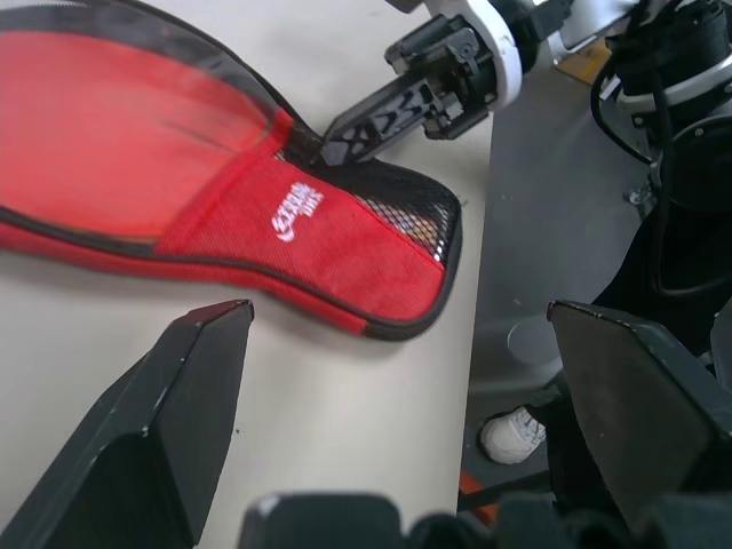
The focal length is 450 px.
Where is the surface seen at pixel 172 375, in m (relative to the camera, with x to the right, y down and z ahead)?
(-0.028, 0.014, 0.066)

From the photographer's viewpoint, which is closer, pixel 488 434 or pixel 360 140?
pixel 360 140

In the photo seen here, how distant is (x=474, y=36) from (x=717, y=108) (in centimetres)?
15.8

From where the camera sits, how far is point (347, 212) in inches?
8.37

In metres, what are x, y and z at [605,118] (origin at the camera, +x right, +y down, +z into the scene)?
(0.175, -0.116, 0.323)

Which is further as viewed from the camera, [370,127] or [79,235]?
[370,127]

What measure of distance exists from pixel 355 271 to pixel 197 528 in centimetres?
13.8

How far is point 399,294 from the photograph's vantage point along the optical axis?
201mm

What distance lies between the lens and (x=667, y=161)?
0.272m

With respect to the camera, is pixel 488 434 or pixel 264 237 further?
pixel 488 434

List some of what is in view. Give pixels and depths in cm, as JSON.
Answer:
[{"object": "case", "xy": [309, 223], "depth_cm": 20.4}]

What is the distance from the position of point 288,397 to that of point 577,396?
4.39 inches

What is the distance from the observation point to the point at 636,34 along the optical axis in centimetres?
25.2

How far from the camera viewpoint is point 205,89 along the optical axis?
0.241m

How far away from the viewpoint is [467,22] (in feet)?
0.710

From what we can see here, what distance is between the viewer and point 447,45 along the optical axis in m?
0.213

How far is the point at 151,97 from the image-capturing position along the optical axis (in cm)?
22.6
